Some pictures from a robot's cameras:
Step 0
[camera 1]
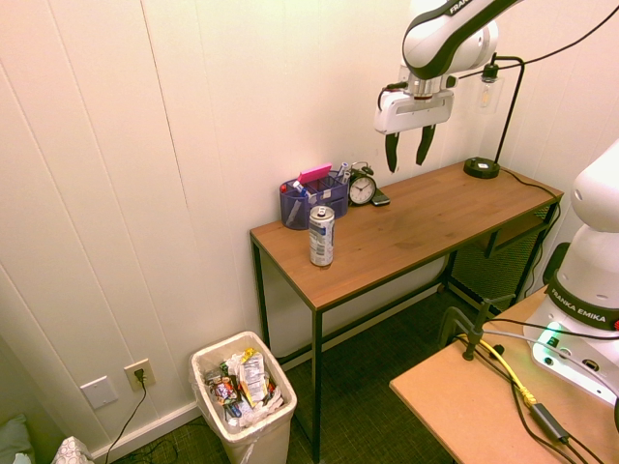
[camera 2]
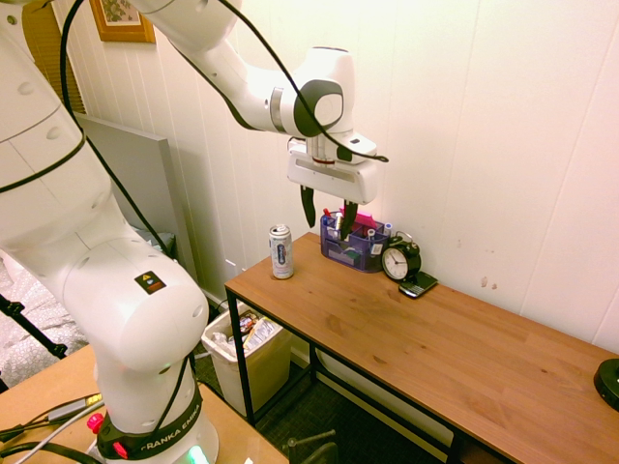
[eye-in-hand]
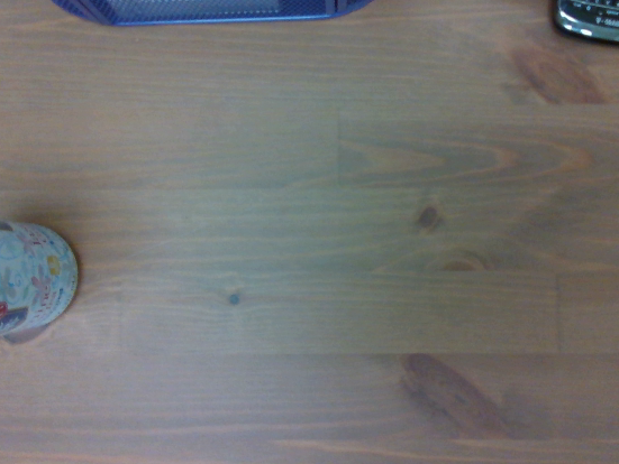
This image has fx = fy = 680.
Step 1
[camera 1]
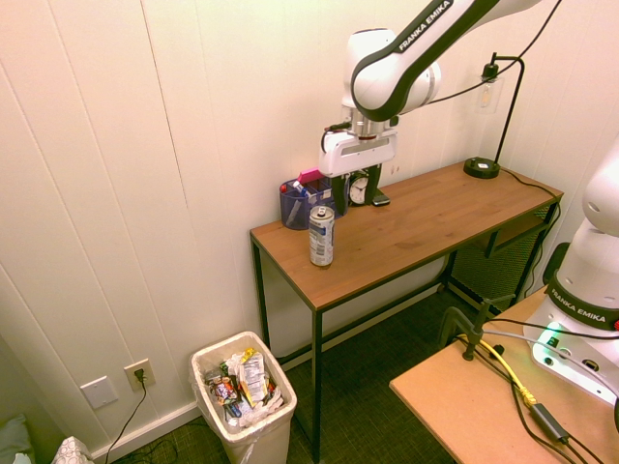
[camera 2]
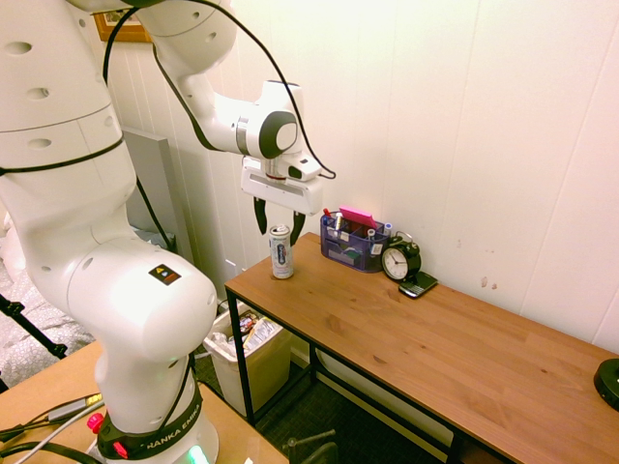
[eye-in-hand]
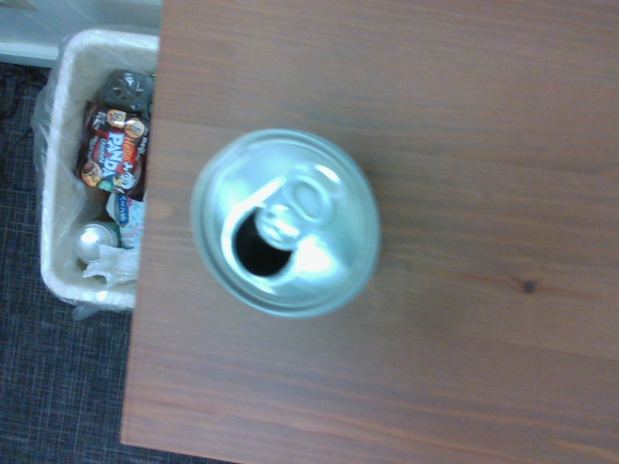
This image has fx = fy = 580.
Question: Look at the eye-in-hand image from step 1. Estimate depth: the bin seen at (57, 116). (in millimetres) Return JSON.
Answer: {"answer_mm": 764}

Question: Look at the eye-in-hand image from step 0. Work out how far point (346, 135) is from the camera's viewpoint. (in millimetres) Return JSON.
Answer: {"answer_mm": 373}

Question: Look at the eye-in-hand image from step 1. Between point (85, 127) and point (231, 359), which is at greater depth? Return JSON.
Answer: {"answer": "point (85, 127)"}

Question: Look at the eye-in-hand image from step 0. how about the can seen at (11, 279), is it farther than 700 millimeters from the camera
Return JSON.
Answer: {"answer": false}

